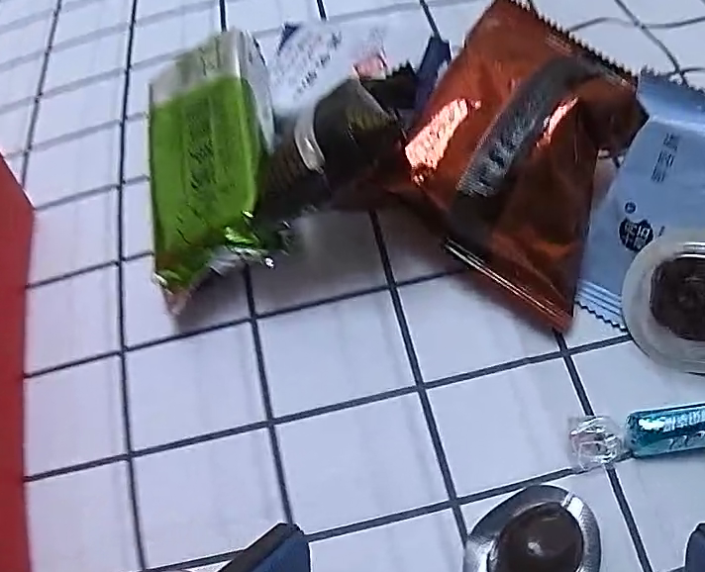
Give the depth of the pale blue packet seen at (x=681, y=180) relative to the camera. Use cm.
20.4 centimeters.
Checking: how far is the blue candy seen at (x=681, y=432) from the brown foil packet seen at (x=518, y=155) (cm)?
9.3 centimeters.
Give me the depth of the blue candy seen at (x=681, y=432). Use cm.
18.9 centimeters.
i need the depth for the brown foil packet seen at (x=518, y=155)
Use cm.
21.1 centimeters.
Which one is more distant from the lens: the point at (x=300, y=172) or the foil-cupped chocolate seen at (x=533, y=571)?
The point at (x=300, y=172).
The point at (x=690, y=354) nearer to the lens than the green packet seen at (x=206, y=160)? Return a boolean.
True
